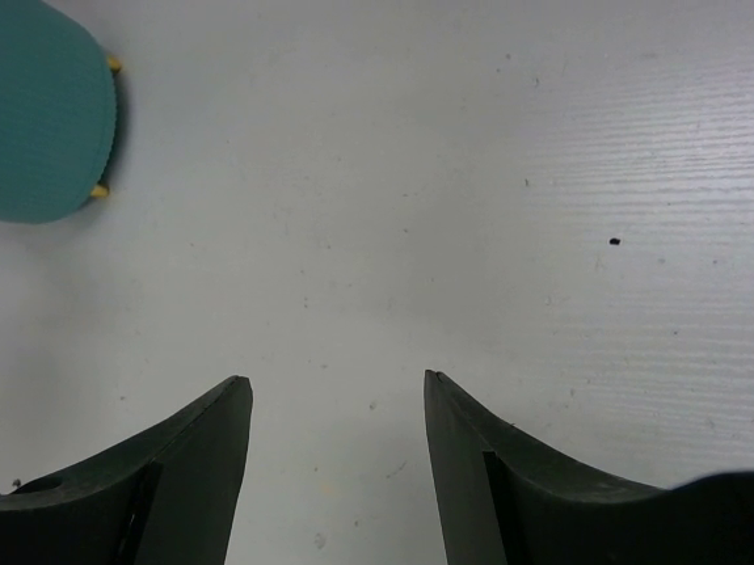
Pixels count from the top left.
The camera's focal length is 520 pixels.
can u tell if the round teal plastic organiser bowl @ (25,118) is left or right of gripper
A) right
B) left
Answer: B
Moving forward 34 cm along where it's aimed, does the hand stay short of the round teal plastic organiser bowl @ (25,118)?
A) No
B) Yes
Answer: A
